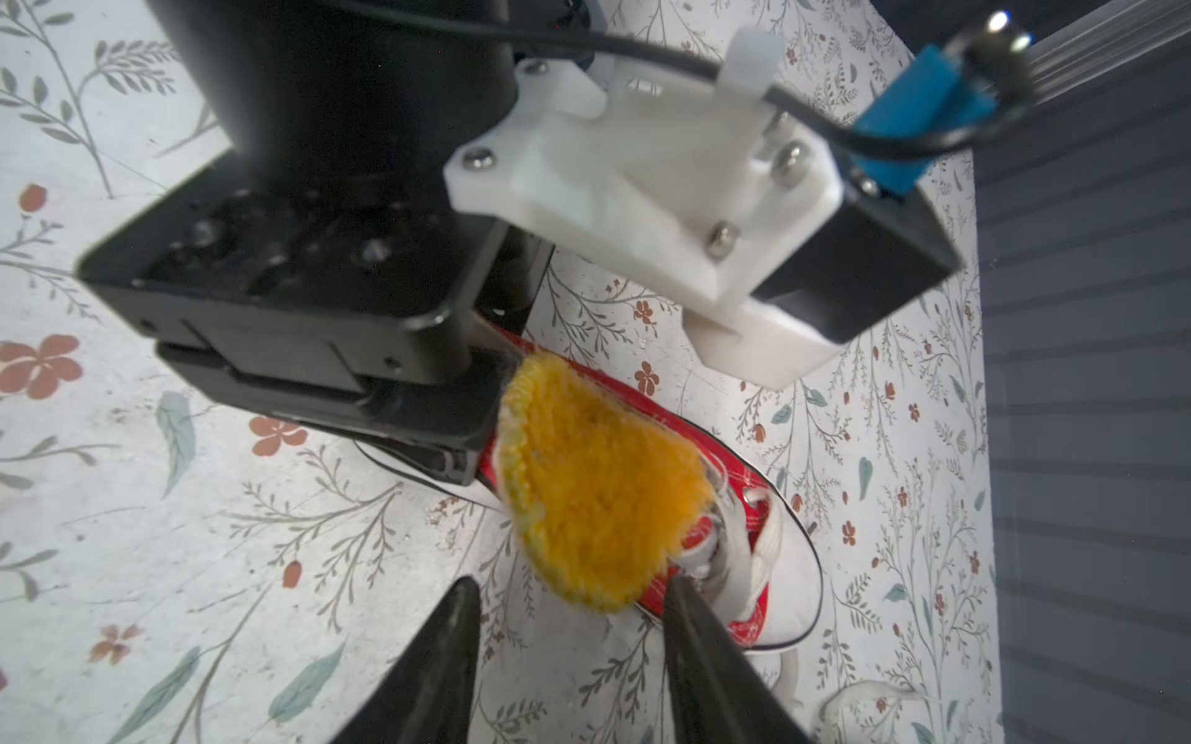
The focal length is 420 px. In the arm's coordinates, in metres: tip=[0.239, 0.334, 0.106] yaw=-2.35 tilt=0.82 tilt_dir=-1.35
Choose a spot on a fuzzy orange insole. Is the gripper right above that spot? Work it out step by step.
Fuzzy orange insole: at (600, 503)
Going straight down, the gripper lands at: (466, 535)
Gap right in the picture ≈ -0.003 m
Gap up in the picture ≈ 0.021 m
Picture right, in the arm's axes = (cos(yaw), sin(yaw)) = (cos(-2.35), sin(-2.35)) = (-0.703, -0.711)
Picture up, in the arm's axes = (-sin(yaw), cos(yaw)) = (0.711, -0.703)
Move = gap right × picture right + gap up × picture up = -0.003 × (-0.703, -0.711) + 0.021 × (0.711, -0.703) = (0.017, -0.013) m
New position = tip + move = (0.239, 0.334) + (0.017, -0.013) = (0.256, 0.321) m
Length of the move = √(0.017² + (-0.013)²) = 0.021 m
Lined up (within 0.02 m)? 0.021 ≥ 0.02, so no
